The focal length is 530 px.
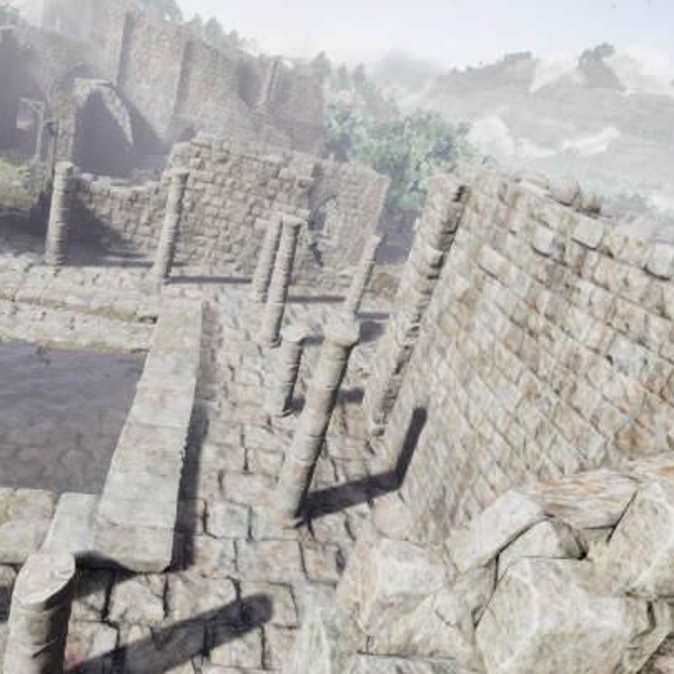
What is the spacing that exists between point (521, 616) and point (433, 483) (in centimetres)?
940

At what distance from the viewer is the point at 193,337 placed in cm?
1465

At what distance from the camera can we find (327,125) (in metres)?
64.6

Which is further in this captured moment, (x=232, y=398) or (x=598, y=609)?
(x=232, y=398)

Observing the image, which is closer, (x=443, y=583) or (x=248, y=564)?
(x=443, y=583)

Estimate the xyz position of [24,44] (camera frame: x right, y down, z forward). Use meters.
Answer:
(-25.43, -23.82, 40.95)

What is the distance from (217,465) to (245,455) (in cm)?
75

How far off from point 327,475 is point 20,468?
5978 mm

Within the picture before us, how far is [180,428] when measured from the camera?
36.8 feet

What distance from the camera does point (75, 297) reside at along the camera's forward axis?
1517 centimetres

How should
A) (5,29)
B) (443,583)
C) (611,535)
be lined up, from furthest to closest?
1. (5,29)
2. (443,583)
3. (611,535)

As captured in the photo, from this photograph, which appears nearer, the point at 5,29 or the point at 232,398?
the point at 232,398

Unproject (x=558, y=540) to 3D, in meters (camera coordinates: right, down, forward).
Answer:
(0.81, 0.74, 2.04)

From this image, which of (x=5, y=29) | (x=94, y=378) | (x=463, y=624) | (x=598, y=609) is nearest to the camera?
(x=598, y=609)

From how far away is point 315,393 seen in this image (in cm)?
914

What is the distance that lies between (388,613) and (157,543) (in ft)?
23.8

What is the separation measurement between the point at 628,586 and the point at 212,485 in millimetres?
9558

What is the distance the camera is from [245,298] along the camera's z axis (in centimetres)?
1917

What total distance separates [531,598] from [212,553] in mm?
8316

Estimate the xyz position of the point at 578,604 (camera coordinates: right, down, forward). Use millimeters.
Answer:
(748, 827, 1744)

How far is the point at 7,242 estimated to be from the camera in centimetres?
1783

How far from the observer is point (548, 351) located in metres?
8.29

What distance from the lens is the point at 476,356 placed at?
33.1 ft
